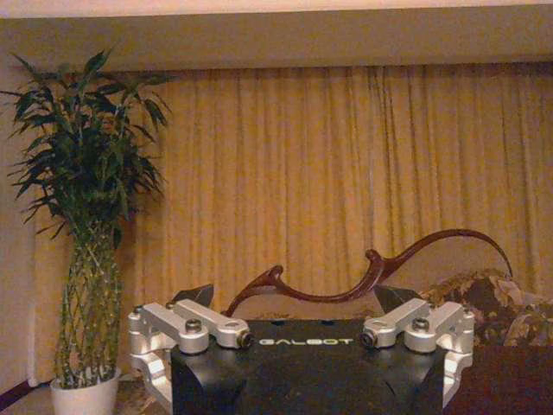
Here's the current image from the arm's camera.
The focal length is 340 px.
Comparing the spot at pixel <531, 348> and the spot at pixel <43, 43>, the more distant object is the spot at pixel <43, 43>.
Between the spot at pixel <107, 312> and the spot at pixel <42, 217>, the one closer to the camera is the spot at pixel <107, 312>.
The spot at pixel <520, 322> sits 151 centimetres from the camera.
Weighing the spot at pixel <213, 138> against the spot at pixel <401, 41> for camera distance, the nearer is the spot at pixel <401, 41>.
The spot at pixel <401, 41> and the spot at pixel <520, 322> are 175 centimetres apart.
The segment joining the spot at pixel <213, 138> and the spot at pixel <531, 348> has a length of 227 centimetres.
